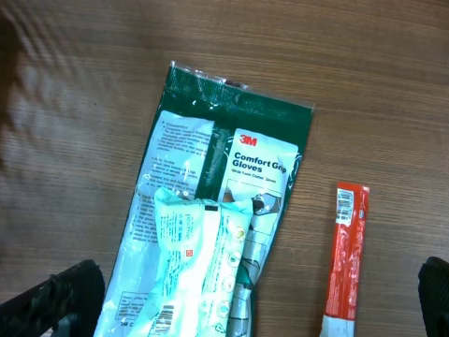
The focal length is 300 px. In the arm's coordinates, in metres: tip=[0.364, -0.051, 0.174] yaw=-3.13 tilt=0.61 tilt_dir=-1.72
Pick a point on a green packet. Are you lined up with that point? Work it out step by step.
Green packet: pixel (226, 143)
Spot straight below the gripper: (239, 238)
Gap right in the image ≈ -0.012 m
Gap up in the image ≈ 0.080 m
Image right, in the arm's axes = (cos(yaw), sin(yaw)) = (cos(-3.13), sin(-3.13)) = (-1.000, -0.012)
Image up, in the arm's axes = (-sin(yaw), cos(yaw)) = (0.012, -1.000)
Move = gap right × image right + gap up × image up = -0.012 × (-1.000, -0.012) + 0.080 × (0.012, -1.000) = (0.013, -0.080) m
New position = tip + move = (0.364, -0.051) + (0.013, -0.080) = (0.377, -0.131) m
Length of the move = √(0.013² + (-0.080)²) = 0.081 m
Lined up (within 0.02 m)? 0.081 ≥ 0.02, so no
